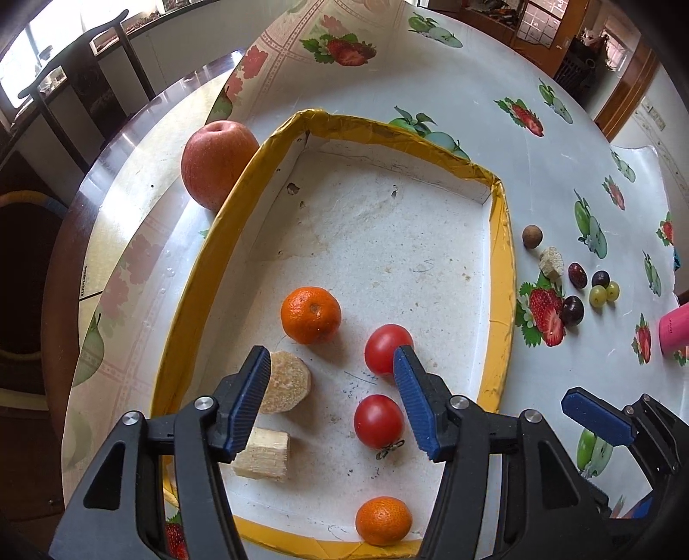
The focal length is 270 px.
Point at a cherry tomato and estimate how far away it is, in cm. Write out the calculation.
Location: (386, 339)
Edges: (369, 368), (402, 327)
Apparent size = sqrt((402 - 369)**2 + (368 - 327)**2) = 53 px
Actual size ~ 3.1 cm
Distance from the camera = focal length * actual size / apparent size = 270 * 3.1 / 53 = 15.8 cm
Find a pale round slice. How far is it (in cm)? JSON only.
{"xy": [290, 376], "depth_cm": 13.7}
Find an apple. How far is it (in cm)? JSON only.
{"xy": [216, 154], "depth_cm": 15.7}
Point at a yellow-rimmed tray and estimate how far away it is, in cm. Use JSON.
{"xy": [355, 206], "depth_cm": 20.7}
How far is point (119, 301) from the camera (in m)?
0.150
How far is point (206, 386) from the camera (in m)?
0.156
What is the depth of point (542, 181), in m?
0.220
